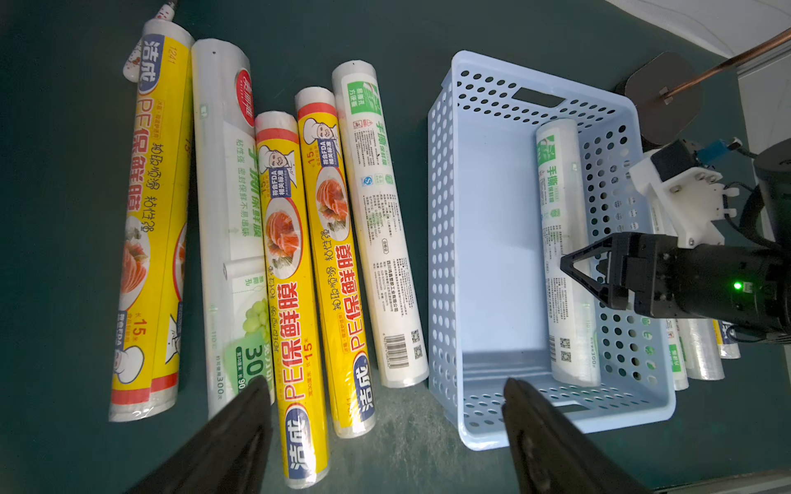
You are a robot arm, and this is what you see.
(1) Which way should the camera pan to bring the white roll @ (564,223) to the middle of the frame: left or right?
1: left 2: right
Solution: 2
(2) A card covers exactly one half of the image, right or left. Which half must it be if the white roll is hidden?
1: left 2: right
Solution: 2
